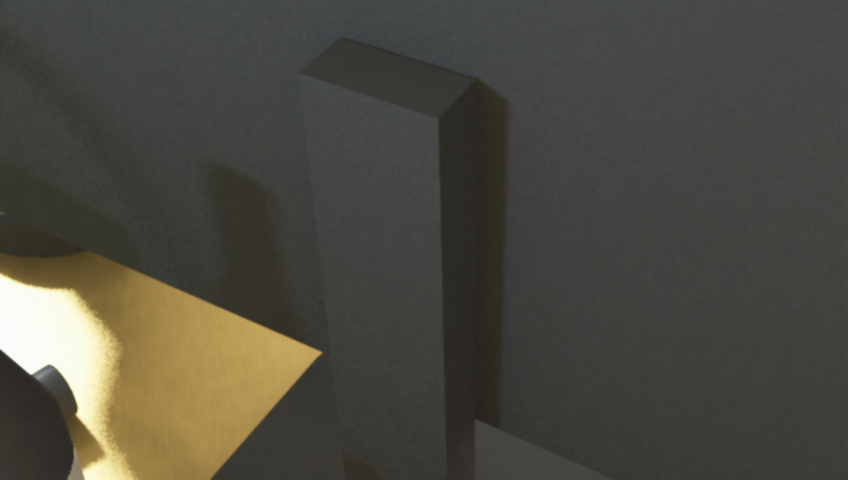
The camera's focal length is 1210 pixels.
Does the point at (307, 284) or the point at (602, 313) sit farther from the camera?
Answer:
The point at (307, 284).
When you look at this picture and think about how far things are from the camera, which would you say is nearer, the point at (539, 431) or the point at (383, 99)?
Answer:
The point at (383, 99).
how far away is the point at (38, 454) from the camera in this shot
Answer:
467 mm.
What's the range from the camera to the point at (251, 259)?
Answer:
541 mm.
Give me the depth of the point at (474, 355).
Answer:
495 mm.
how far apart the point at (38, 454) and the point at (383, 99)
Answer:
200 mm.
